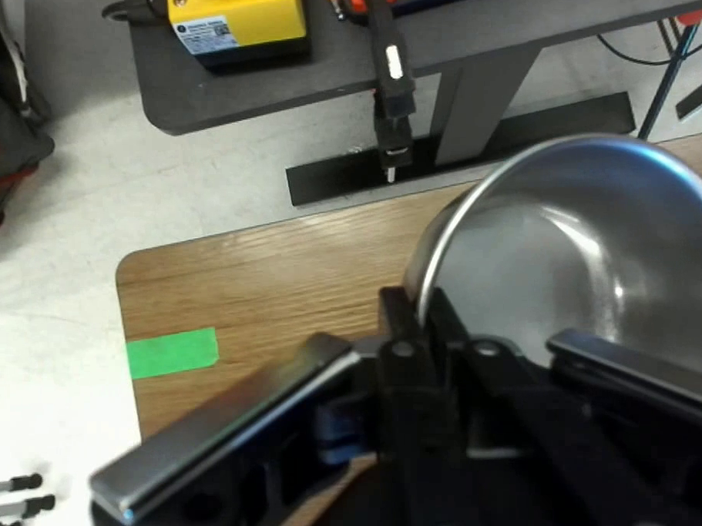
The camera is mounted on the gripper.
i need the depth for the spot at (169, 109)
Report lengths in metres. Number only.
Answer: 0.363
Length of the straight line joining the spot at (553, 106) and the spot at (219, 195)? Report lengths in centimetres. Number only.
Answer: 61.3
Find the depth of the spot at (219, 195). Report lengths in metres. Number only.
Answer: 1.049
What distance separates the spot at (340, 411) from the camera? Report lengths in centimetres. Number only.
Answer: 11.9
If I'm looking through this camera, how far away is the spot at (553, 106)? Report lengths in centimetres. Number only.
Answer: 99.4
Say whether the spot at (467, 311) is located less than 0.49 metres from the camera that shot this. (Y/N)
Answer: Y.
